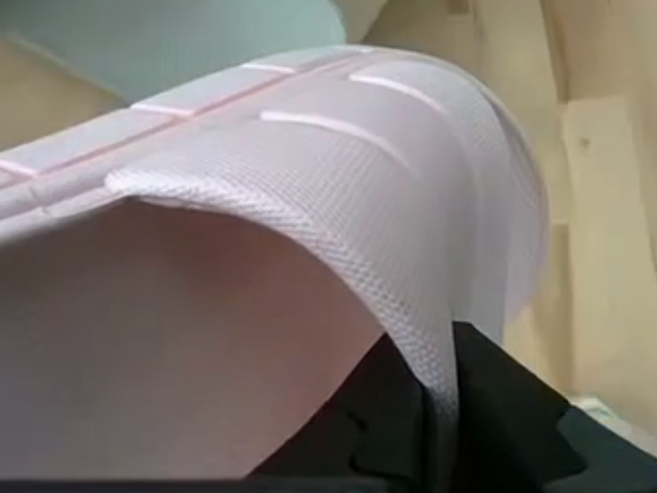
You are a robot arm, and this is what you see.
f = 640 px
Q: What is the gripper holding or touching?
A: A pale pink slipper
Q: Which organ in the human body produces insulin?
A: The pancreas
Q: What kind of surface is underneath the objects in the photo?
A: A light wooden floor
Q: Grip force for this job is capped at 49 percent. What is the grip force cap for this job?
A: 49 percent
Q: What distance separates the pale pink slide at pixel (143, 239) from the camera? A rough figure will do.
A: 12 cm
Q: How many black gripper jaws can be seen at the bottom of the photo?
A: There are two black gripper jaws.
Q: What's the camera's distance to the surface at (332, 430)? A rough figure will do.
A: 7 cm
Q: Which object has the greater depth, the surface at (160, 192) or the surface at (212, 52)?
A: the surface at (212, 52)
